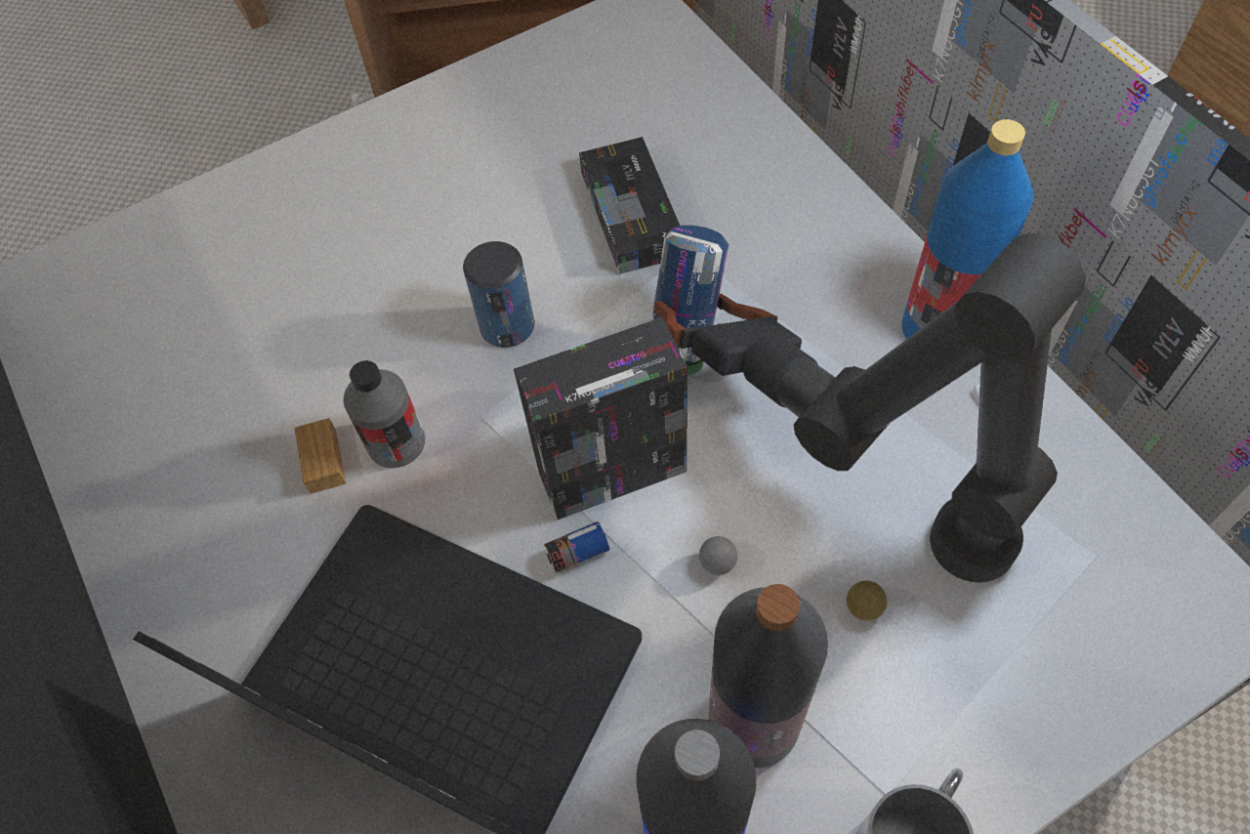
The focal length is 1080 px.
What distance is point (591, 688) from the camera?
3.462ft

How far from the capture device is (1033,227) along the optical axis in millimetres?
1260

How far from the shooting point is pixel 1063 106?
3.694 ft

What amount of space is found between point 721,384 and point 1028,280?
48.8cm

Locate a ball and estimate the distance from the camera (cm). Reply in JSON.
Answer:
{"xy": [866, 601], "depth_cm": 105.9}

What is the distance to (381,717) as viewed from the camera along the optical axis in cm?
105.0

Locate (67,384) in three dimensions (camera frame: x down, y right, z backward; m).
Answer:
(-0.039, -0.659, -1.283)

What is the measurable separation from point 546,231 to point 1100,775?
86.2 centimetres

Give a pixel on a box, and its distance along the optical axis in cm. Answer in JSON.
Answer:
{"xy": [629, 202], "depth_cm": 133.6}

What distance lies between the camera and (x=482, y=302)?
120.4 cm

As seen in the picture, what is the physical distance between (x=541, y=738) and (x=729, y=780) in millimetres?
319

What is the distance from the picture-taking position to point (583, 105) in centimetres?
148.0

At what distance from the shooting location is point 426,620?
1099mm

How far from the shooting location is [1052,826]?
1.65 metres

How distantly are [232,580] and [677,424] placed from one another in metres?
0.50

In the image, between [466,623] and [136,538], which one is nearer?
[466,623]

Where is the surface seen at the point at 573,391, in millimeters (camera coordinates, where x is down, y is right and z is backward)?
(-24, -47, -996)

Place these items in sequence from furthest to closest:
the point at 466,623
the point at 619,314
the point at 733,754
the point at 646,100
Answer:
the point at 646,100 → the point at 619,314 → the point at 466,623 → the point at 733,754

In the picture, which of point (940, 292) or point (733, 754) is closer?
point (733, 754)
